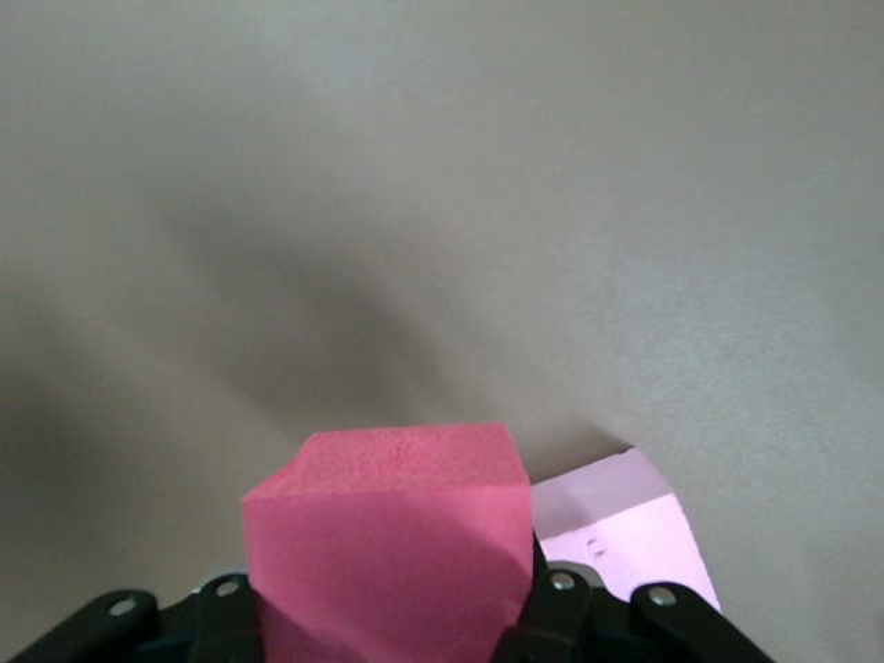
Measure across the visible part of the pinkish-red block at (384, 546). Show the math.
True span ≈ 6.6 cm
Edge pixels: (248, 552), (531, 541)
Apparent span = sqrt((531 - 248)^2 + (552 - 541)^2) = 283 px
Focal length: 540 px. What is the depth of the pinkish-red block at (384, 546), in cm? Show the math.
Depth = focal length * true span / apparent span = 540 * 6.6 / 283 = 12.6 cm
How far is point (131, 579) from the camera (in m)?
0.304
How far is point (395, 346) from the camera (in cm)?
27.5
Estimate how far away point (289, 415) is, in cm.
28.4
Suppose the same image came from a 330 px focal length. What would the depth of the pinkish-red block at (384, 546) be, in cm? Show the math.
Depth = focal length * true span / apparent span = 330 * 6.6 / 283 = 7.7 cm
